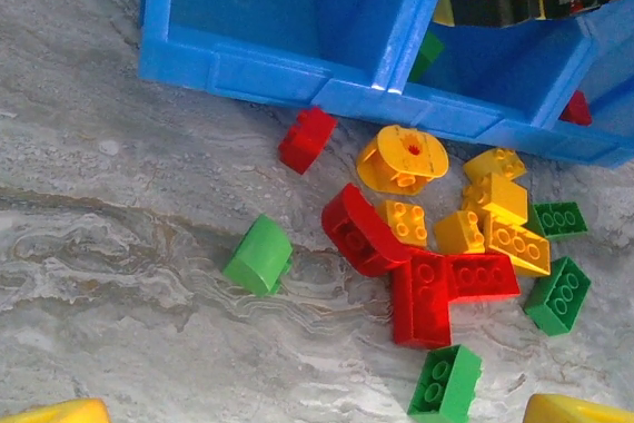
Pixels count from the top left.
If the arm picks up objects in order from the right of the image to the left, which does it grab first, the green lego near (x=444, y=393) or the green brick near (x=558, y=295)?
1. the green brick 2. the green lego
1
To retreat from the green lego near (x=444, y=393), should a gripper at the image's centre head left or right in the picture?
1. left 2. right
1
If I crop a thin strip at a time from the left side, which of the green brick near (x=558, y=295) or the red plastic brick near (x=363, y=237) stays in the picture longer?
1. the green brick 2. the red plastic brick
1
